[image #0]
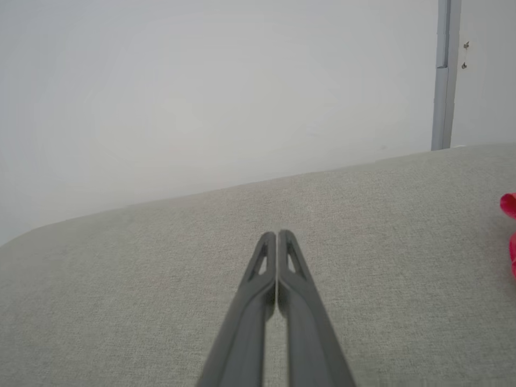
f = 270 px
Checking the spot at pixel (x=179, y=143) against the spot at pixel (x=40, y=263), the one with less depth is the spot at pixel (x=40, y=263).
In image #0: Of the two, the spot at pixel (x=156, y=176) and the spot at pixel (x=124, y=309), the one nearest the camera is the spot at pixel (x=124, y=309).
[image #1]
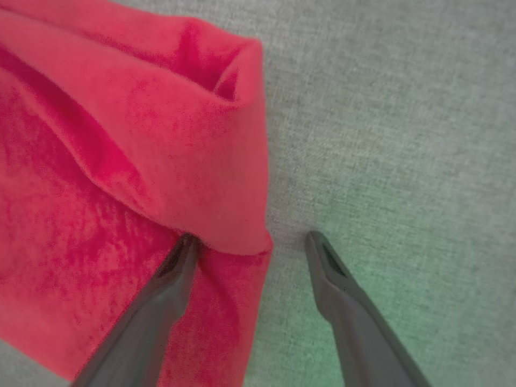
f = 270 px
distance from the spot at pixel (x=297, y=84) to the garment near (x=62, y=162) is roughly 9.2cm
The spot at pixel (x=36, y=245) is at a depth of 10.1cm.
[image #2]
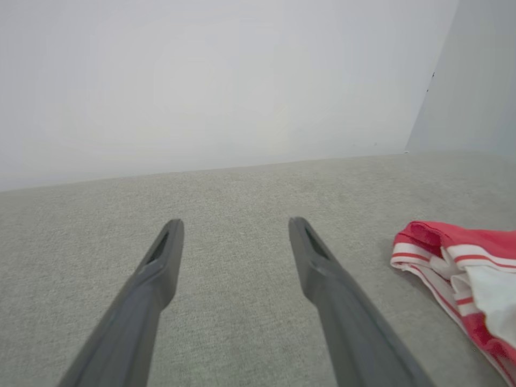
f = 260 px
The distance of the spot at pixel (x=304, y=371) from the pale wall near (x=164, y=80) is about 47.3cm.
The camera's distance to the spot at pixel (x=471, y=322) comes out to 19.8cm.
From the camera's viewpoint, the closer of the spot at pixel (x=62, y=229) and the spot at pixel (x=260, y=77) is the spot at pixel (x=62, y=229).
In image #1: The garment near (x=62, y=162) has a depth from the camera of 9.7cm.
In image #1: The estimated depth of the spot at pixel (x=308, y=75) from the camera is 9.2cm.
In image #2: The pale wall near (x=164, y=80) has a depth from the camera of 46.4cm.
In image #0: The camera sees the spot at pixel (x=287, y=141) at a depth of 61.9cm.
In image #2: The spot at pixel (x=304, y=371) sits 17.0cm from the camera.
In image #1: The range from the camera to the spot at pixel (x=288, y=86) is 9.2cm.
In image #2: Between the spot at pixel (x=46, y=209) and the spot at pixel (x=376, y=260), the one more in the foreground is the spot at pixel (x=376, y=260).
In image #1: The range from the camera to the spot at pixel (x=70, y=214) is 9.9cm.
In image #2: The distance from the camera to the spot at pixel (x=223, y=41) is 46.3cm.
